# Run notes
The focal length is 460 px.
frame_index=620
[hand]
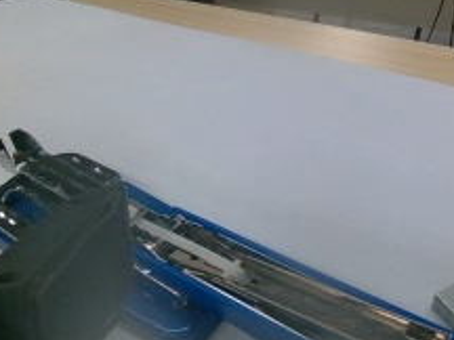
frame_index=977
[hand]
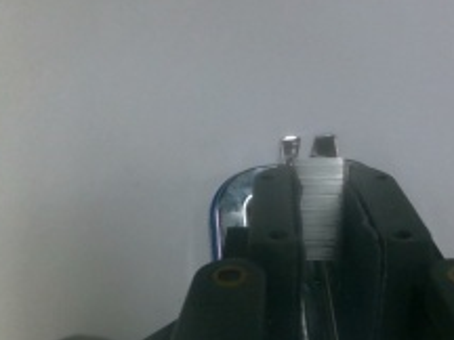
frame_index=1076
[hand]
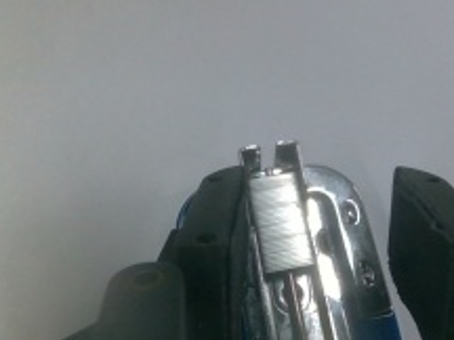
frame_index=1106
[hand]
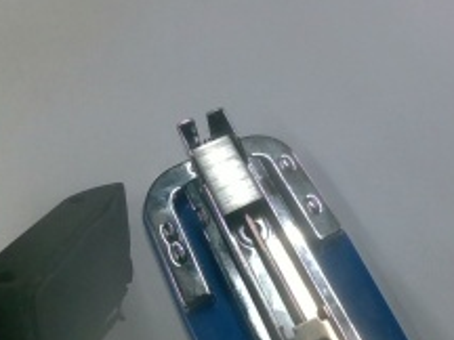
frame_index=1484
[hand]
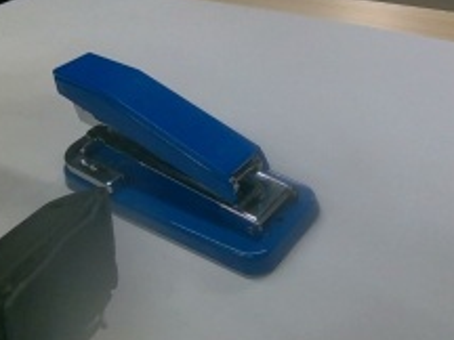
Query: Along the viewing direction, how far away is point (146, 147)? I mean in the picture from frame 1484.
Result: 20.4 cm
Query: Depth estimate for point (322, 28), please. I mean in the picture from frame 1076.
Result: 17.7 cm
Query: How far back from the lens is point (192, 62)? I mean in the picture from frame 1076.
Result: 17.5 cm
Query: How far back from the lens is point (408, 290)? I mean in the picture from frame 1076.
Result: 8.5 cm
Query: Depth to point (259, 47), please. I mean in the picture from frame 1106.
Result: 20.4 cm
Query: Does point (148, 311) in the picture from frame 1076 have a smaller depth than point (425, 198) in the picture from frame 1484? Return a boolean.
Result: True
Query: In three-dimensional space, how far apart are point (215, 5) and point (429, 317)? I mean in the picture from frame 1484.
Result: 34.5 cm
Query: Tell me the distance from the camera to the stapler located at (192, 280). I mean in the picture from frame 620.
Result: 15.2 cm
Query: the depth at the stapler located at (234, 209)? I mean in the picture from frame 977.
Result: 11.8 cm
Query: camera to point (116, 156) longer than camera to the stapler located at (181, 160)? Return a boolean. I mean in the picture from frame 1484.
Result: True
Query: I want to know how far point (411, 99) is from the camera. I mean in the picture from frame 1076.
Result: 16.0 cm
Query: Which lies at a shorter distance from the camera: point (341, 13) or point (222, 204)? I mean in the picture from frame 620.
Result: Point (222, 204)
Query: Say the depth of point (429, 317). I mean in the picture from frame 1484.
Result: 15.2 cm
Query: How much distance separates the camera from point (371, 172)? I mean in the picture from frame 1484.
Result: 21.4 cm
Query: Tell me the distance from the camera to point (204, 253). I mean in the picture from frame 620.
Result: 15.8 cm
